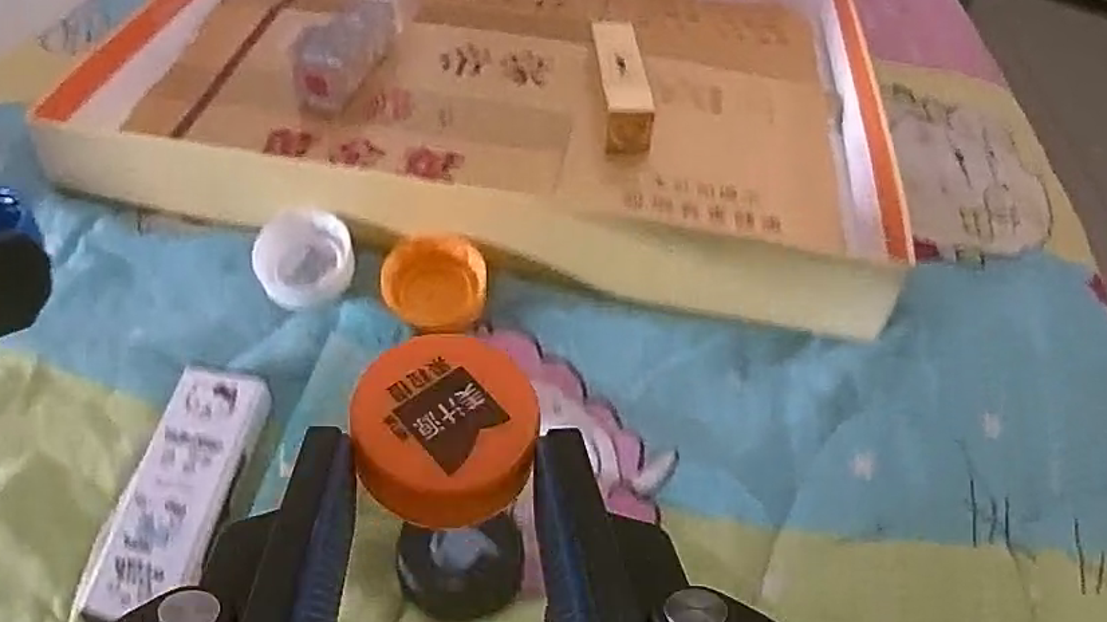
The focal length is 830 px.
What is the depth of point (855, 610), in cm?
16.9
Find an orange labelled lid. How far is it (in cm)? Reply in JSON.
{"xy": [432, 283], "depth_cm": 24.5}
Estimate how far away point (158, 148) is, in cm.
25.8
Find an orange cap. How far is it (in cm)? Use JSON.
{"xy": [438, 417], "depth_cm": 12.2}
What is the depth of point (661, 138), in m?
0.303
